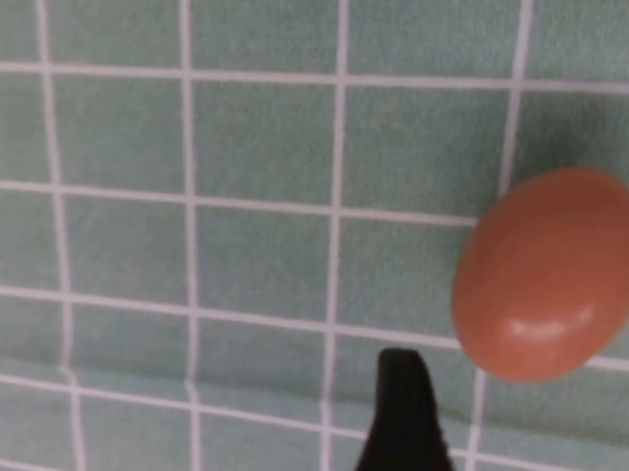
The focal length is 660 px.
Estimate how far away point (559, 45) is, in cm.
17.8
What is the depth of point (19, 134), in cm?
22.7
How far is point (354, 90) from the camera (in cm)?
19.5
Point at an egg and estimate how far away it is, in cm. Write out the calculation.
Location: (549, 284)
Opposite edges: (489, 212), (614, 337)
Apparent size = √((614 - 489)² + (337 - 212)²) = 177 px
Physical size ≈ 4.2 cm
Depth = focal length · physical size / apparent size = 660 · 4.2 / 177 = 15.7 cm
